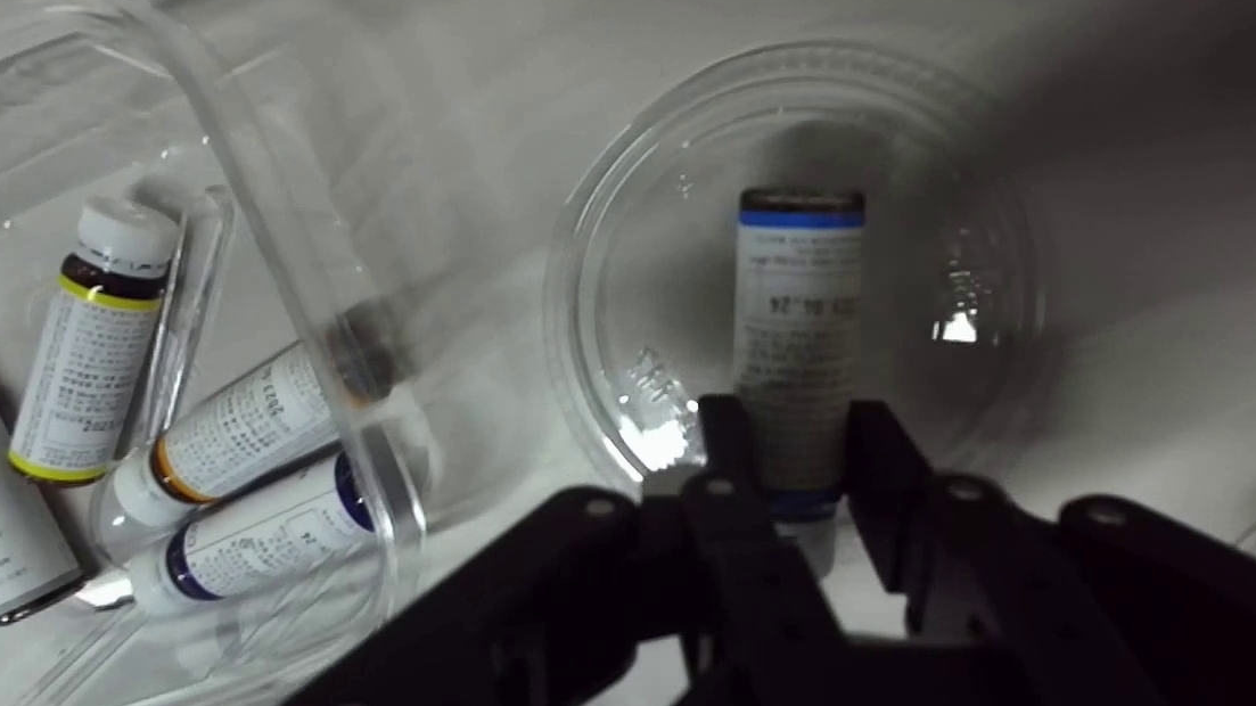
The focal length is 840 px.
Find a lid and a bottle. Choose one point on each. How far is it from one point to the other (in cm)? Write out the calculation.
Lid: at (128, 234), depth ≈ 21.3 cm
Bottle: at (103, 313), depth ≈ 21.6 cm
Difference across the image ≈ 2.2 cm
Depth difference = 21.6 − 21.3 = 0.3 cm
Distance = √(difference across the image² + depth difference²) = √(2.2² + 0.3²) = 2.2 cm
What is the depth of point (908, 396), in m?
0.209
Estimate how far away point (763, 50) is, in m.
0.199
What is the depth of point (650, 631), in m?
0.123
